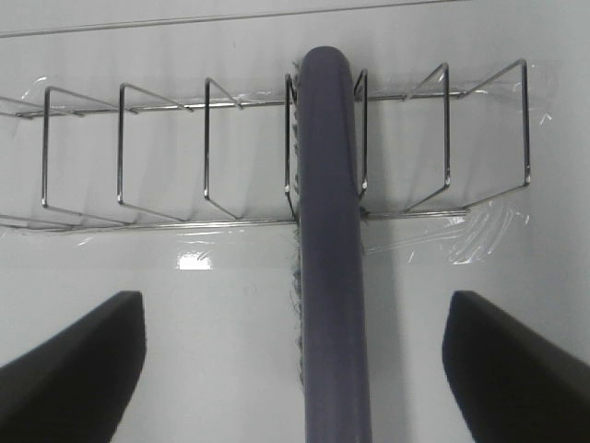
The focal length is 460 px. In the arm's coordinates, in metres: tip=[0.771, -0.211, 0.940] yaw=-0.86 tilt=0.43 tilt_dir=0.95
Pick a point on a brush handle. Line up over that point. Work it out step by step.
Brush handle: pixel (334, 278)
Where the gripper would land: (312, 280)
Offset right in the picture ≈ 0.011 m
Offset up in the picture ≈ 0.001 m
Picture right, in the arm's axes = (cos(yaw), sin(yaw)) = (cos(-0.86), sin(-0.86)) = (0.652, -0.758)
Picture up, in the arm's axes = (-sin(yaw), cos(yaw)) = (0.758, 0.652)
Move = offset right × picture right + offset up × picture up = 0.011 × (0.652, -0.758) + 0.001 × (0.758, 0.652) = (0.008, -0.008) m
Target = tip + move = (0.771, -0.211) + (0.008, -0.008) = (0.779, -0.219) m
Length of the move = √(0.008² + (-0.008)²) = 0.011 m
Lined up before moving (within 0.02 m)? 0.011 < 0.02, so yes
